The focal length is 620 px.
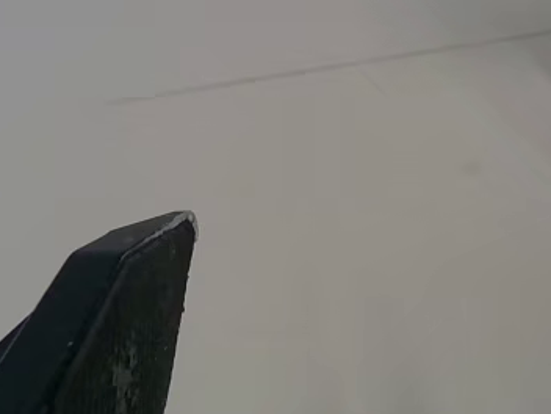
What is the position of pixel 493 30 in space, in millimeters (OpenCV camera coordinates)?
(117, -94, 316)

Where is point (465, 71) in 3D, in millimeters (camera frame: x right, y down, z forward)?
(93, -66, 292)

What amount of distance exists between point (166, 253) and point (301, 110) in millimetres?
207

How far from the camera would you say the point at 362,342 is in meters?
0.184

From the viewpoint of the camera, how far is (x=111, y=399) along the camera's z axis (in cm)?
7.1

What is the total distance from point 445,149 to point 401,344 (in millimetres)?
98

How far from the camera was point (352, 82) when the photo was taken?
0.301m

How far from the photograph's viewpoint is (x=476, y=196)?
0.223 meters

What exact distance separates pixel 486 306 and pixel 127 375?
0.136 meters

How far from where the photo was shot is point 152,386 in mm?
84

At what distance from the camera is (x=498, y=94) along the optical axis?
10.69 inches

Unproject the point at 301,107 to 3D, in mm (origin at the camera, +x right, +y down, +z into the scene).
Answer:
(12, -47, 291)

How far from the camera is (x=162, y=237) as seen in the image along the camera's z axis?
88 millimetres

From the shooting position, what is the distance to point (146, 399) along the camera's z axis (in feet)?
0.267

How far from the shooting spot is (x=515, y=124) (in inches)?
9.95
